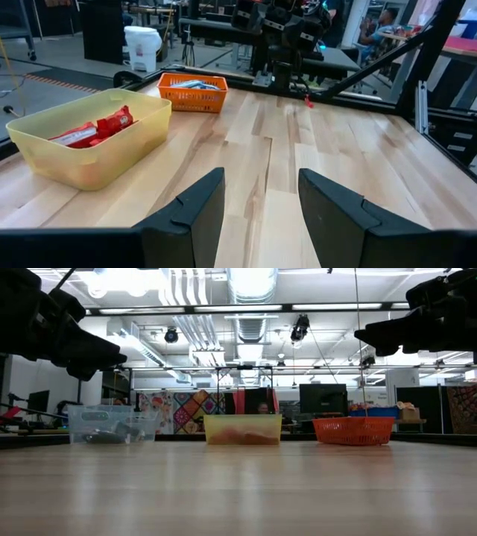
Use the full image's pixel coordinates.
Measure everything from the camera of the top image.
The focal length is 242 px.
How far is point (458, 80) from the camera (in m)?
2.465
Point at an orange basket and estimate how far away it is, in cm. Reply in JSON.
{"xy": [192, 89], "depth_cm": 51.1}
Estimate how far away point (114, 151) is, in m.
0.300
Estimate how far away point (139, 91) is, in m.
0.624
